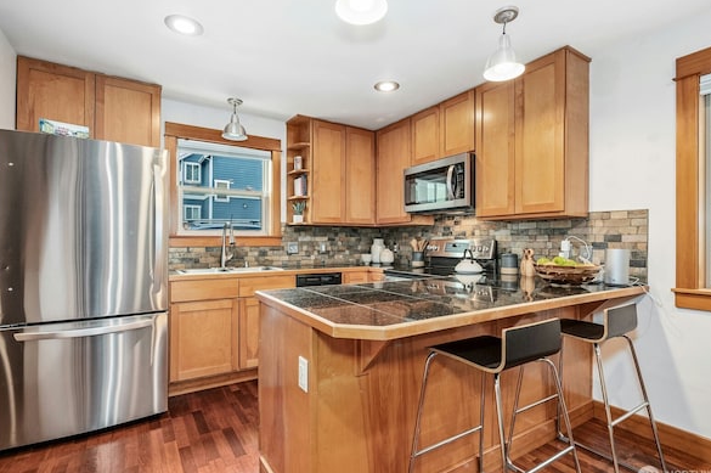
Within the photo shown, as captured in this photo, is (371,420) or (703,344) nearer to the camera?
(371,420)

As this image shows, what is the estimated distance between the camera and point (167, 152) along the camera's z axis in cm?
248

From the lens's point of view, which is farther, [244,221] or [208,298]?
[244,221]

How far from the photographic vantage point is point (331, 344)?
1.38 m

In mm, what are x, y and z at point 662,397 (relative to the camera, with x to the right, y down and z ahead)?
(1782, 929, 2114)

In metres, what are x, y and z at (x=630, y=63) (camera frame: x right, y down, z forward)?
(1.70, -1.07, 2.25)

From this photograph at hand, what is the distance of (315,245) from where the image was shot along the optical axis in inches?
160

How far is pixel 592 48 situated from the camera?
2.33m

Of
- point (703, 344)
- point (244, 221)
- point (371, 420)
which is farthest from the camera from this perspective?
point (244, 221)

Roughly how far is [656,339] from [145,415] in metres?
3.19

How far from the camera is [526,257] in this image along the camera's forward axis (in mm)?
2663

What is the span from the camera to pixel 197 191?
3.50 metres

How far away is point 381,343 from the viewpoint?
1390 millimetres

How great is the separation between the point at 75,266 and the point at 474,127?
2905mm

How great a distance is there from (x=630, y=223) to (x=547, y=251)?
0.57m

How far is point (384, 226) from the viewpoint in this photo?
4.19 meters

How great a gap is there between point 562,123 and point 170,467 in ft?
9.85

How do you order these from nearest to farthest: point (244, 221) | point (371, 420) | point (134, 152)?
point (371, 420)
point (134, 152)
point (244, 221)

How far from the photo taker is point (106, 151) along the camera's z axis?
2275mm

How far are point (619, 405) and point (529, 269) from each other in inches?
38.6

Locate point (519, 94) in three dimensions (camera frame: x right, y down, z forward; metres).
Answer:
(1.16, -1.00, 2.58)

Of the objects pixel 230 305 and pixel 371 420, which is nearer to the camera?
pixel 371 420

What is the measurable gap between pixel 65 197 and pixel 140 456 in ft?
5.03
